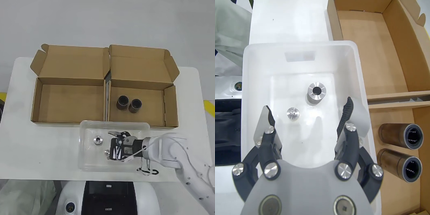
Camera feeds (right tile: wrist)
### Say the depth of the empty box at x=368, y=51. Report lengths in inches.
It's about 11.5 inches away.

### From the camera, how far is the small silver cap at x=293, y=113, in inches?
Looks like 7.4 inches.

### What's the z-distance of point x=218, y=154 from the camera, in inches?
Close to 16.7 inches.

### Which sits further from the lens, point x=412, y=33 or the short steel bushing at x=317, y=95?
Point x=412, y=33, by depth.

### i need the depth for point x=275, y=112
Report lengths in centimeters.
That's 22.8 centimeters.

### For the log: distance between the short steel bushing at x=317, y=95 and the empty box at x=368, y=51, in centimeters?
About 22.8 centimeters.

